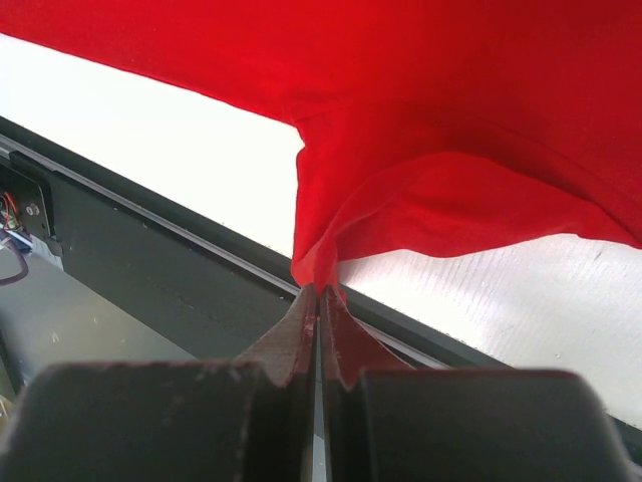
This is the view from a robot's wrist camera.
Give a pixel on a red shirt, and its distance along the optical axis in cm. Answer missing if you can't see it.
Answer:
(451, 101), 20 centimeters
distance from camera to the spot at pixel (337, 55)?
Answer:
21 centimeters
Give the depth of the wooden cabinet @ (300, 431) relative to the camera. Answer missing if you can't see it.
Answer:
missing
